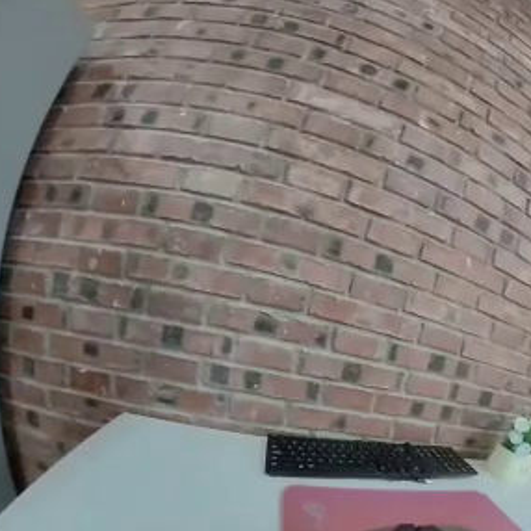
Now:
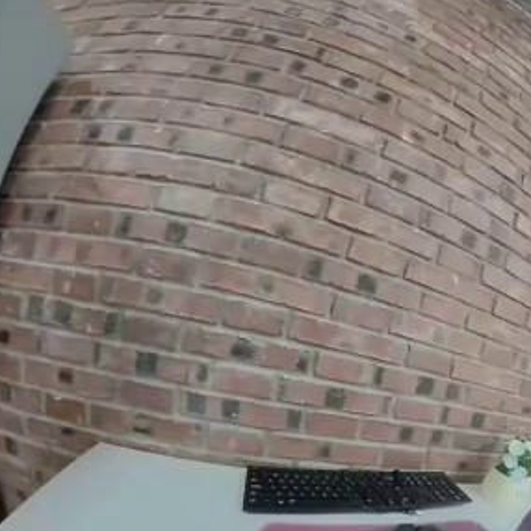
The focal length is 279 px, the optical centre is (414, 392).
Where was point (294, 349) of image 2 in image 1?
[314, 325]
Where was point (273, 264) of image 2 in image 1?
[296, 243]
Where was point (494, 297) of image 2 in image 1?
[505, 281]
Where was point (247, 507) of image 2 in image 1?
[269, 470]
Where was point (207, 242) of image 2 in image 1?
[232, 221]
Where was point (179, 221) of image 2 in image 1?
[205, 202]
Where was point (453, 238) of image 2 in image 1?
[467, 222]
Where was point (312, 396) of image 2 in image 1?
[330, 370]
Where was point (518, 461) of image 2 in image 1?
[523, 437]
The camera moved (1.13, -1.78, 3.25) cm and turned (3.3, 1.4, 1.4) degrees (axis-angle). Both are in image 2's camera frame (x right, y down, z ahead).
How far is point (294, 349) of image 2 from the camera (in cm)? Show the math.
Same point in image 1: (314, 325)
Lens distortion: too large to triangulate
Depth by eye ~ 49.7 cm
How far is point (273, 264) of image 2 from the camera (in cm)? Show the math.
Same point in image 1: (296, 243)
Lens distortion: too large to triangulate
Depth by eye ~ 44.5 cm
